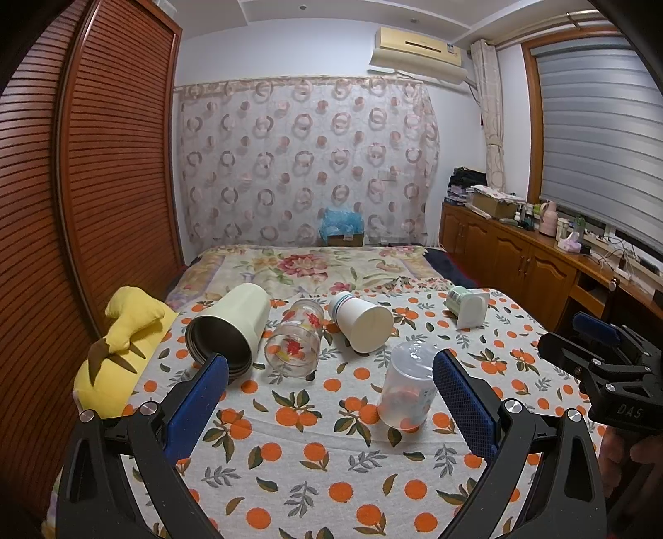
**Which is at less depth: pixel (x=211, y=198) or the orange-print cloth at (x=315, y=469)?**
the orange-print cloth at (x=315, y=469)

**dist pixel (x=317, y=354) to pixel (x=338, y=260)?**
44.0 in

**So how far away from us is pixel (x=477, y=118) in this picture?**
72.4 in

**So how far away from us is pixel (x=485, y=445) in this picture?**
2.3 in

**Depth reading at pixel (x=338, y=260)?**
54.8 in

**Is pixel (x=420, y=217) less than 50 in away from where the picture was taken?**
no

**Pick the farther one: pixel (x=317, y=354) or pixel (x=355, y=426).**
pixel (x=317, y=354)

